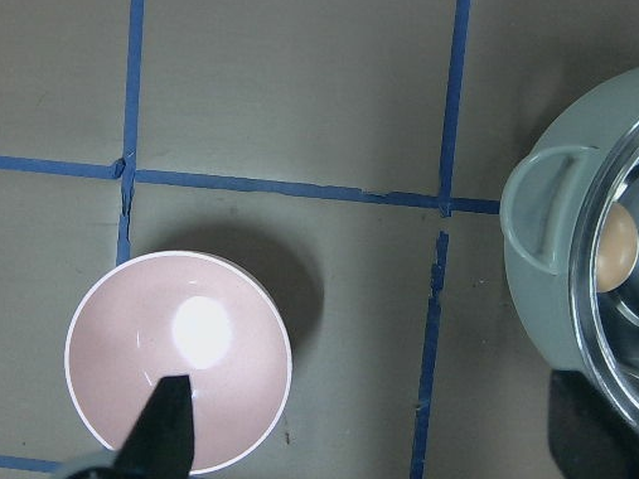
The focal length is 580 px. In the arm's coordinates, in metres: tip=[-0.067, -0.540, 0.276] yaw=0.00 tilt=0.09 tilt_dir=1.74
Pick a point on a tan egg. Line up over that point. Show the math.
Tan egg: pixel (618, 245)
Spot straight below the gripper: (346, 245)
Error right in the image ≈ 0.166 m
Error up in the image ≈ 0.009 m
Image right, in the arm's axes = (cos(yaw), sin(yaw)) = (cos(0.00), sin(0.00)) = (1.000, 0.000)
Image up, in the arm's axes = (-sin(yaw), cos(yaw)) = (0.000, 1.000)
Move = error right * image right + error up * image up = 0.166 * (1.000, 0.000) + 0.009 * (0.000, 1.000) = (0.166, 0.009) m
Goal = tip + move = (-0.067, -0.540) + (0.166, 0.009) = (0.099, -0.531) m
Distance to move = sqrt(0.166^2 + 0.009^2) = 0.166 m
Lined up before moving (within 0.02 m)? 0.166 >= 0.02, so no
